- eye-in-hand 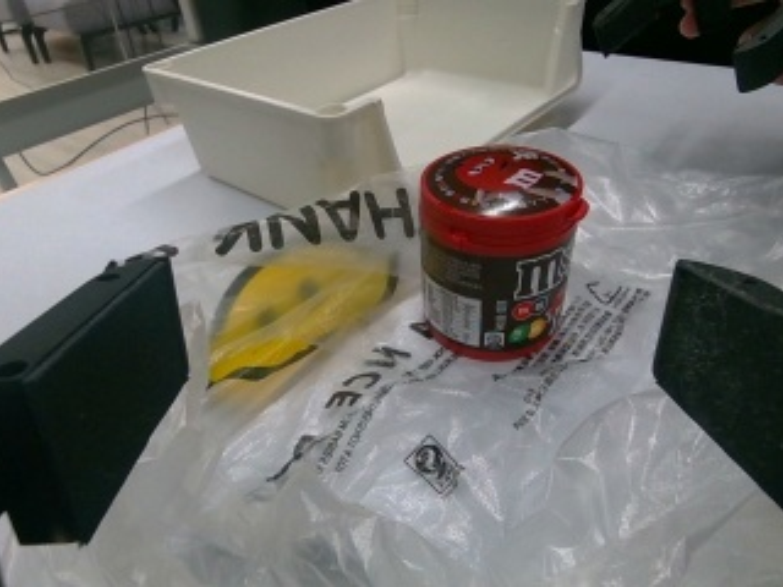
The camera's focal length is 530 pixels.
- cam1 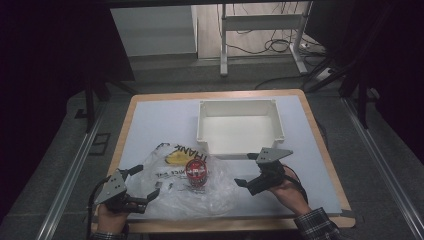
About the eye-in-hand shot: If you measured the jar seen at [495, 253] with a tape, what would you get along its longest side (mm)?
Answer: 91
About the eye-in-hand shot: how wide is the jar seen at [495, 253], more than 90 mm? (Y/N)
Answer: N.
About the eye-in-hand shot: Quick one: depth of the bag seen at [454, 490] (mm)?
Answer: 185
